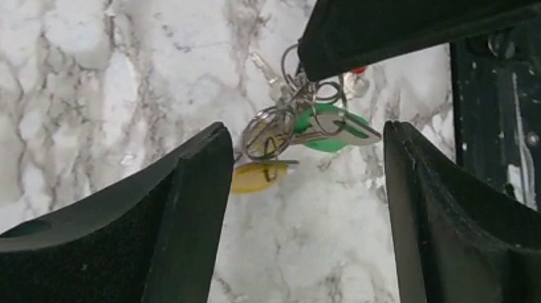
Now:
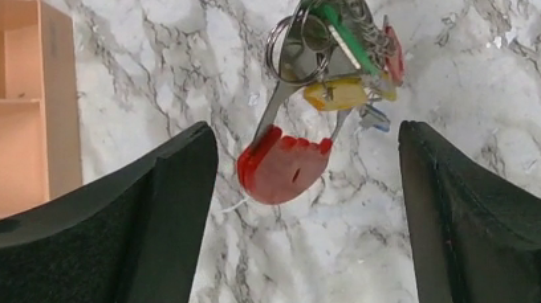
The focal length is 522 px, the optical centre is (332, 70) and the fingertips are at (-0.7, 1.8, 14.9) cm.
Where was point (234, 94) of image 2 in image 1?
[109, 147]
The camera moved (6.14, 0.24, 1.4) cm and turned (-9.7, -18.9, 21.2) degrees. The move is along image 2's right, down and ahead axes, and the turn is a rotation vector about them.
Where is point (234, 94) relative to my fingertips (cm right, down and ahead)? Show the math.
In image 1: (109, 147)
Lens distortion: small
Corrected for the turn = (109, 147) rotated by (9.7, 18.9, -21.2) degrees = (315, 96)
Shift in x = 315 - 234 = 81 px
Pixels from centre = 315 - 332 = -17 px
Depth = (focal length · move right - pixels from centre · move ahead) / shift = (522 · 6.14 - (-17) · 1.4) / 81 = (3205.08 - (-23.8)) / 81 = 3228.88 / 81 = 39.9 cm
Right of the camera = (x - centre x) · depth / focal length = (234 - 332) · 39.9 / 522 = -7.5 cm
Down from the camera = (y - centre y) · depth / focal length = (94 - 70) · 39.9 / 522 = 1.8 cm
From the fingertips = (right, down, depth) - fingertips = (-7.5, 1.8, 39.9) - (-0.7, 1.8, 14.9) = (-6.8, 0.0, 25.0) cm
Is that point where the fingertips would close? no
